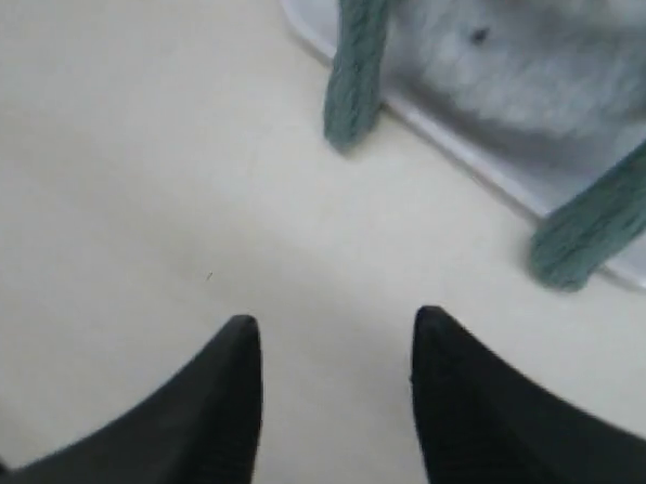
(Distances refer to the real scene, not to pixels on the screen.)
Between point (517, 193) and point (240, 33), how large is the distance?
7.07 inches

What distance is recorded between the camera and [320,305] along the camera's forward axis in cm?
28.8

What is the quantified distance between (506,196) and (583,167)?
1.53 inches

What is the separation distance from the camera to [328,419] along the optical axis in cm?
28.0

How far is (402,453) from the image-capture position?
27.2 cm

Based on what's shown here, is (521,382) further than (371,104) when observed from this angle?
No

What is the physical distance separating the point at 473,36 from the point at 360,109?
76mm

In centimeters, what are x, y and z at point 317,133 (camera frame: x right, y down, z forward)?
(-0.3, -6.0, 29.6)

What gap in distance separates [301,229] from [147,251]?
0.302 feet

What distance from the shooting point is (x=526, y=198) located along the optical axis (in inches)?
10.76

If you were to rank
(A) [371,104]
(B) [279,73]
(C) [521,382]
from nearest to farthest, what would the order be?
(C) [521,382], (A) [371,104], (B) [279,73]

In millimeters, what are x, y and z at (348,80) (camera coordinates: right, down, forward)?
(12, -75, 245)

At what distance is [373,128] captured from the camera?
0.951 ft

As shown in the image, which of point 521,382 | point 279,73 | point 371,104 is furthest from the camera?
point 279,73

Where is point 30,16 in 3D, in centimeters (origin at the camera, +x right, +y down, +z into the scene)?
(-18.7, -14.5, 33.8)

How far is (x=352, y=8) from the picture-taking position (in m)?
0.212

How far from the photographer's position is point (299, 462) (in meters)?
0.281

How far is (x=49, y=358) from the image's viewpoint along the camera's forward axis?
1.029ft

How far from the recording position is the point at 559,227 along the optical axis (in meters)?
0.239

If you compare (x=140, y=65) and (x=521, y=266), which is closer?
(x=521, y=266)

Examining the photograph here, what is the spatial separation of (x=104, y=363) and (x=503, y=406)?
0.279 metres

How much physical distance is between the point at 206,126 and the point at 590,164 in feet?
0.678
